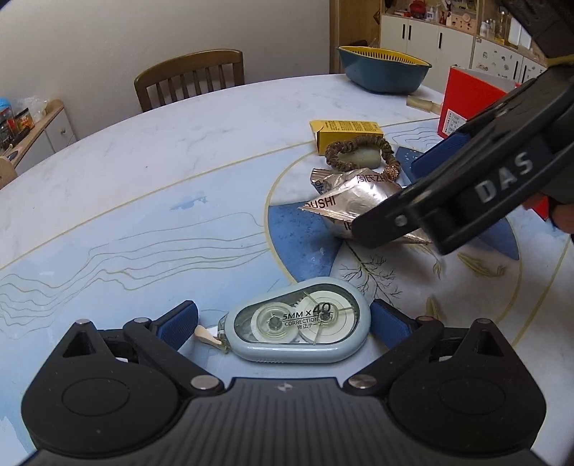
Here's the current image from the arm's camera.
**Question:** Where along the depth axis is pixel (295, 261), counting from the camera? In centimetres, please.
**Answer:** 18.9

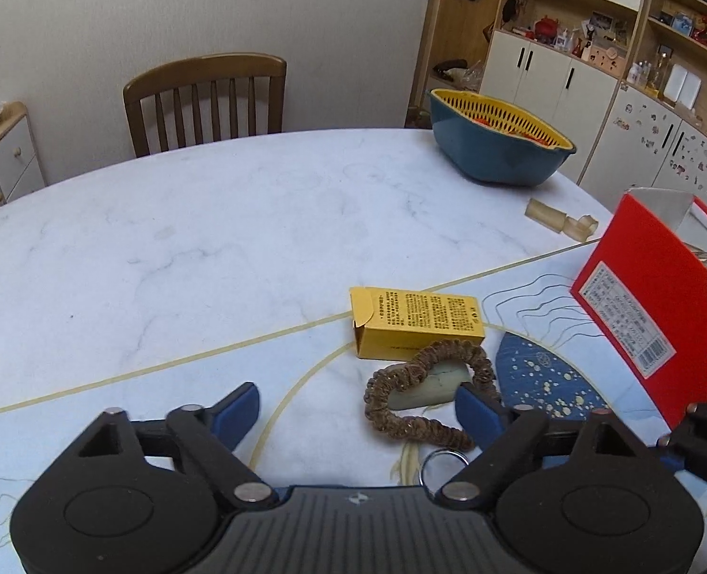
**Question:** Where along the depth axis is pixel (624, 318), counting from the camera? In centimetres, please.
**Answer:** 22.5

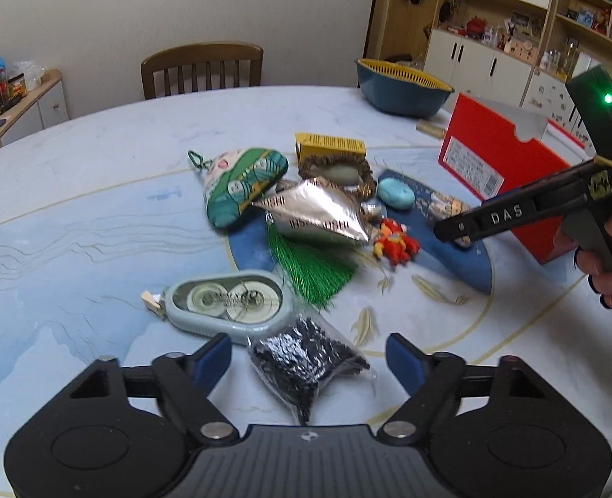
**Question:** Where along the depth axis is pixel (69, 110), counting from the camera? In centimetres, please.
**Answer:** 85.9

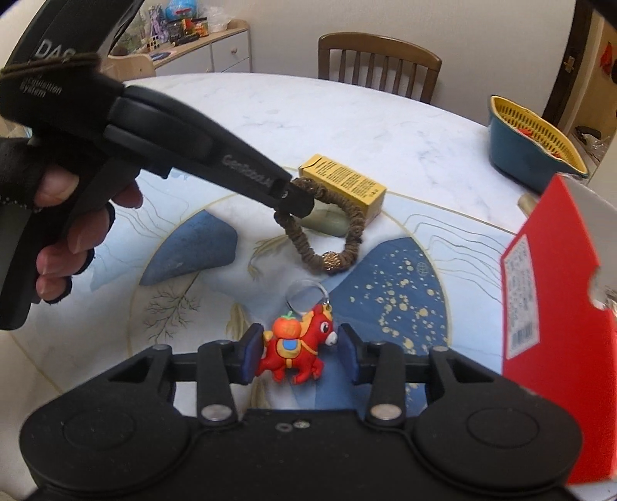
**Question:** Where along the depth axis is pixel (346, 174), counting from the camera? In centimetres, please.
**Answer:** 24.3

